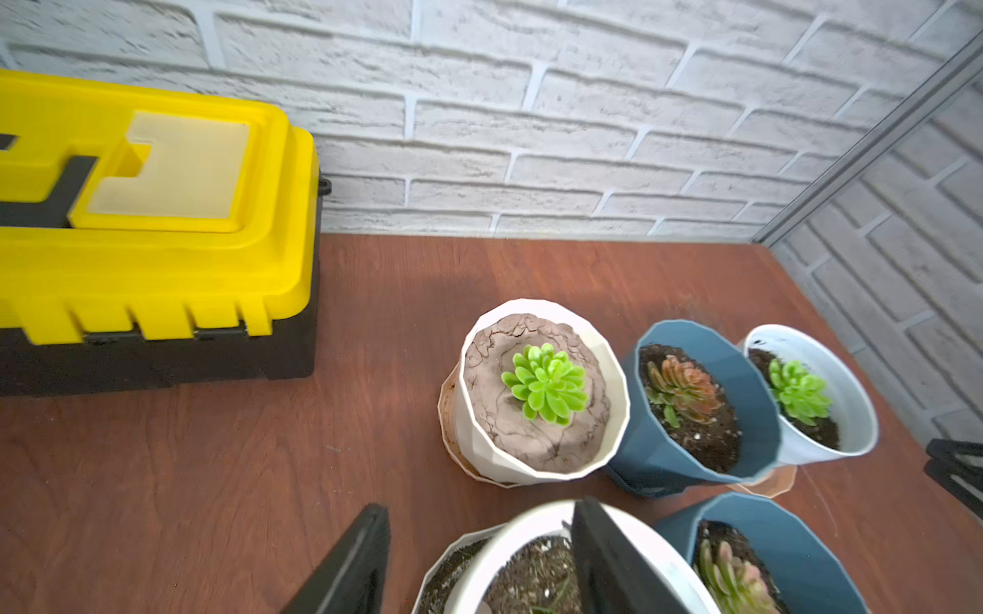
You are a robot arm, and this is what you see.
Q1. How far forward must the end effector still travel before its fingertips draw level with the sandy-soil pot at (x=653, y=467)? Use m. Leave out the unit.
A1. 0.146

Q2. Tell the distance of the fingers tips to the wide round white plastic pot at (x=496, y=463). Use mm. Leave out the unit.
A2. 156

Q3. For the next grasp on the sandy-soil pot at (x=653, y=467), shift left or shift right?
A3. right

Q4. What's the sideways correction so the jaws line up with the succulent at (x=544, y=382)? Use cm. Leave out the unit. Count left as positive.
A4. -4.6

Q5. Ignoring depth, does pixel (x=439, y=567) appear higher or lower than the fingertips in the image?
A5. Lower.

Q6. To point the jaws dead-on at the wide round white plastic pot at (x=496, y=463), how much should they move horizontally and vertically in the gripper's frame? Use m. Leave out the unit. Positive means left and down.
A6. (-0.009, 0.109)

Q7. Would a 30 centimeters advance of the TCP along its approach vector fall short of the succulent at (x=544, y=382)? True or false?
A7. False.

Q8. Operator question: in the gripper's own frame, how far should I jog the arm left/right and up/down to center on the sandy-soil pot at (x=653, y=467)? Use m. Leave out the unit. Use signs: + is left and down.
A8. (-0.145, 0.153)

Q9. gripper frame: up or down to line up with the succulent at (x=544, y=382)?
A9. down

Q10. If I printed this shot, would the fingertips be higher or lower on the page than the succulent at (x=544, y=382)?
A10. Lower.

